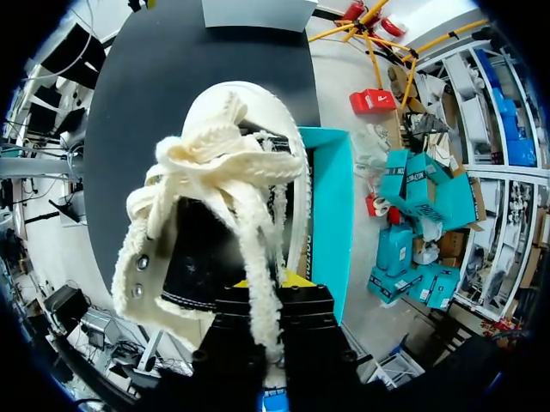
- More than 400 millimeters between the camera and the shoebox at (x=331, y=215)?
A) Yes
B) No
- B) No
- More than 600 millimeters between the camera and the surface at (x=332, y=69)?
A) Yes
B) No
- A) Yes
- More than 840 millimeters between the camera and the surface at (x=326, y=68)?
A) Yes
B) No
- A) Yes
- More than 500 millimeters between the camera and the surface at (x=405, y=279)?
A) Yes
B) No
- A) Yes
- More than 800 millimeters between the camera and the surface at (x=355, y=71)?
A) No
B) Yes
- B) Yes
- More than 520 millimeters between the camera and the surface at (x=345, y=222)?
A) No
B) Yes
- A) No
